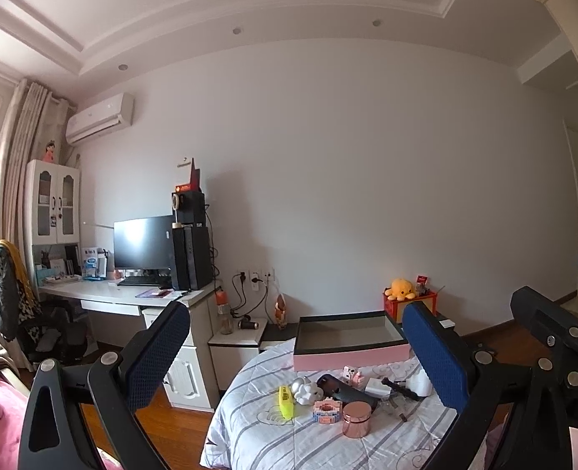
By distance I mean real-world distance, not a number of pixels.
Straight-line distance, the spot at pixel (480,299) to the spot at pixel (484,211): 0.71 m.
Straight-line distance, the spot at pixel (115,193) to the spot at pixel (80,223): 0.54 m.
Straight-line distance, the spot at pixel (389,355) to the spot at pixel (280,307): 1.10 m.
